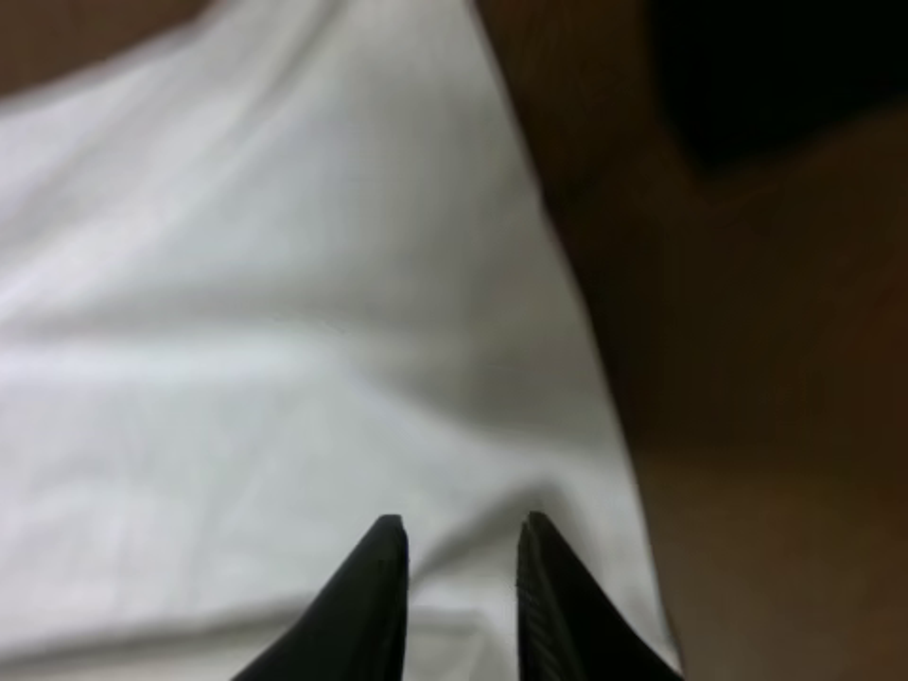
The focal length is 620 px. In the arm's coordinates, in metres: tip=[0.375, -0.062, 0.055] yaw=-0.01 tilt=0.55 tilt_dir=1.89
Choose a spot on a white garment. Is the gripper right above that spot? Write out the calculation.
White garment: pixel (227, 347)
Where the gripper would land: (513, 494)
Error right in the image ≈ -0.082 m
Error up in the image ≈ 0.039 m
Image right, in the arm's axes = (cos(yaw), sin(yaw)) = (cos(-0.01), sin(-0.01)) = (1.000, -0.010)
Image up, in the arm's axes = (-sin(yaw), cos(yaw)) = (0.010, 1.000)
Move = error right × image right + error up × image up = -0.082 × (1.000, -0.010) + 0.039 × (0.010, 1.000) = (-0.082, 0.040) m
New position = tip + move = (0.375, -0.062) + (-0.082, 0.040) = (0.293, -0.022) m
Distance to move = √((-0.082)² + 0.040²) = 0.091 m
Lined up (within 0.02 m)? 0.091 ≥ 0.02, so no
